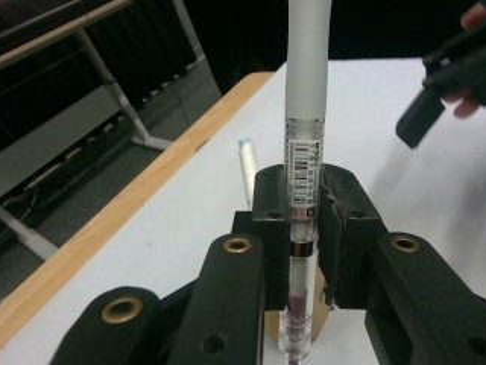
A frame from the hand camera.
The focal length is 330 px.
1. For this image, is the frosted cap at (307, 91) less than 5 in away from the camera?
Yes.
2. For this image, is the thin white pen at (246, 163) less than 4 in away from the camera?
No.
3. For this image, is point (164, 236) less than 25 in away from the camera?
Yes.
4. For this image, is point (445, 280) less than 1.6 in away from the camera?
No.
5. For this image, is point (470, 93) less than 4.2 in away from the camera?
No.
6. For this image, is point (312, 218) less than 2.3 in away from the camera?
No.
